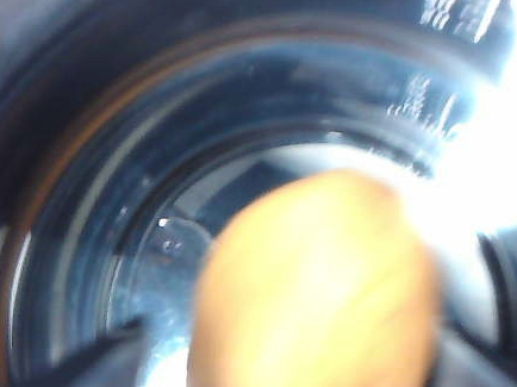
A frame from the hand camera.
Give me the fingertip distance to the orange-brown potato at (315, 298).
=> about 31 millimetres
